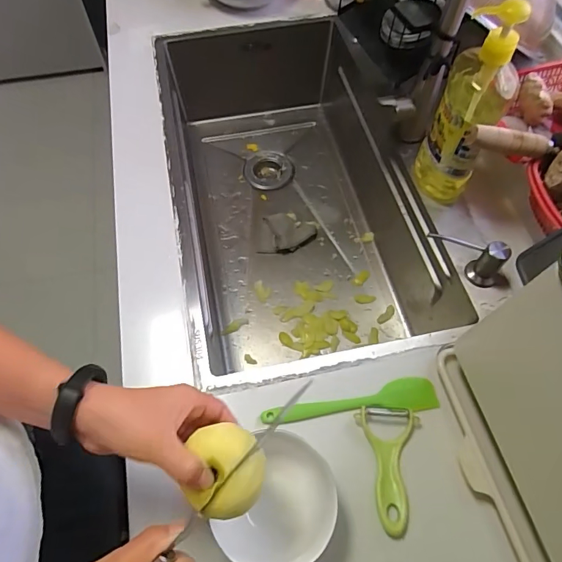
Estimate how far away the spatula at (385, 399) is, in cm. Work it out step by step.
Edges: (262, 412), (438, 399)
Physical span: about 21.1 cm
Span in pixels = sqrt((438 - 262)^2 + (412 - 399)^2) = 176 px
Focal length: about 430 px
Depth = focal length * physical span / span in pixels = 430 * 21.1 / 176 = 51.6 cm
